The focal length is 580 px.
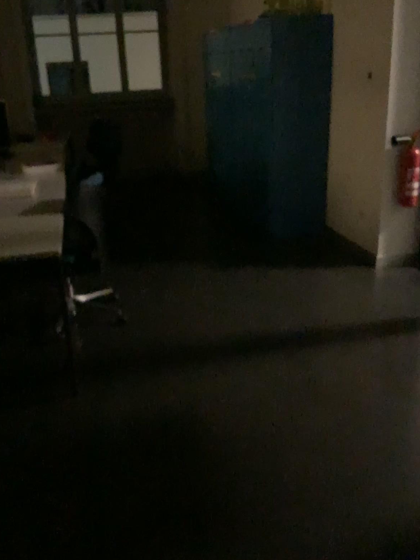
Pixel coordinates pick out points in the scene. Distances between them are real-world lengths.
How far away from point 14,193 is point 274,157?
2.22 metres

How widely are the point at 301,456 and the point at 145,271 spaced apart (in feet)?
7.75

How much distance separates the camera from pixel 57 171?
403cm

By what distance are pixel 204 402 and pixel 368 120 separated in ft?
8.09

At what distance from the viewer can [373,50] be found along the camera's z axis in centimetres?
390

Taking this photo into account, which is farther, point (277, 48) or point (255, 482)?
point (277, 48)

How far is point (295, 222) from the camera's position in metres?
4.97

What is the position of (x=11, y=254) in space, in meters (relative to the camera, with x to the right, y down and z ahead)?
(-0.88, -0.11, 2.56)

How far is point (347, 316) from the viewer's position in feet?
11.3

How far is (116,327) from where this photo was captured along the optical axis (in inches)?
136

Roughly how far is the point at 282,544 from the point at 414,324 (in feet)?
5.94

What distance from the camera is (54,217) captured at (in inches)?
119

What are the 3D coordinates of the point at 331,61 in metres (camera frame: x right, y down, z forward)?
(0.94, -1.70, 4.49)

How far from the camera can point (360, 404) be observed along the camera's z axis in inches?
102

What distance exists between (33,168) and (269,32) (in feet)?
7.39

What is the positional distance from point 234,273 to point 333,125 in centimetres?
150

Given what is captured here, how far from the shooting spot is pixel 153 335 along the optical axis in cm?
334

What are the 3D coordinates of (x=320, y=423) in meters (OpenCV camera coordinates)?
(0.47, 0.61, 2.47)

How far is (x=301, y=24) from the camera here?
4474 mm
